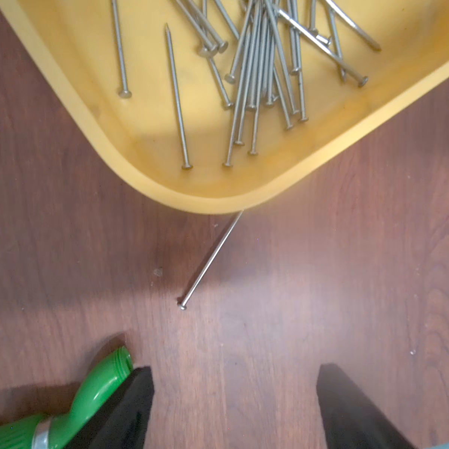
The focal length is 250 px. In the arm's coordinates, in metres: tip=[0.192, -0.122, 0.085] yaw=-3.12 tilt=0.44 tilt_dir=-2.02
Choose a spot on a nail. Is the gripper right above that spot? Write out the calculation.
Nail: pixel (181, 131)
Going straight down, the gripper lands at: (212, 301)
Error right in the picture ≈ -0.019 m
Error up in the picture ≈ 0.102 m
Picture right, in the arm's axes = (cos(yaw), sin(yaw)) = (cos(-3.12), sin(-3.12)) = (-1.000, -0.022)
Picture up, in the arm's axes = (-sin(yaw), cos(yaw)) = (0.022, -1.000)
Move = error right × picture right + error up × picture up = -0.019 × (-1.000, -0.022) + 0.102 × (0.022, -1.000) = (0.021, -0.102) m
Goal = tip + move = (0.192, -0.122) + (0.021, -0.102) = (0.213, -0.224) m
Distance to move = √(0.021² + (-0.102)²) = 0.104 m
Lined up (within 0.02 m)? 0.104 ≥ 0.02, so no
